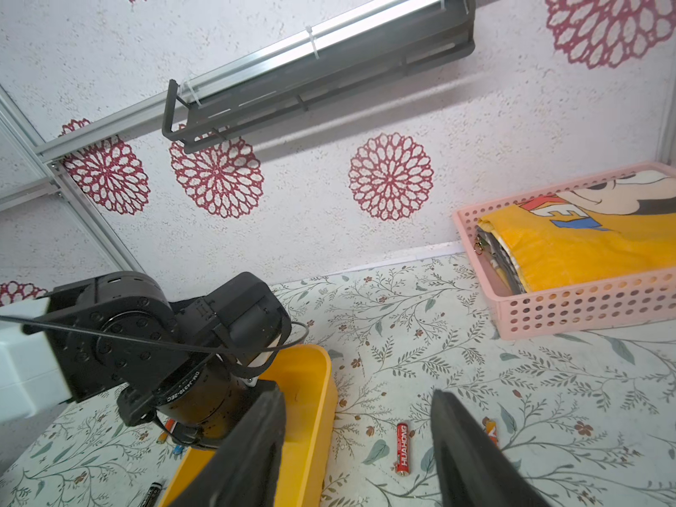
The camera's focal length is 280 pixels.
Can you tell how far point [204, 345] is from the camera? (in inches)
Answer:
About 9.4 inches
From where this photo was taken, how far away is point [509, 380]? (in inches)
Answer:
About 13.4 inches
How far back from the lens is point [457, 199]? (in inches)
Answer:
About 21.9 inches
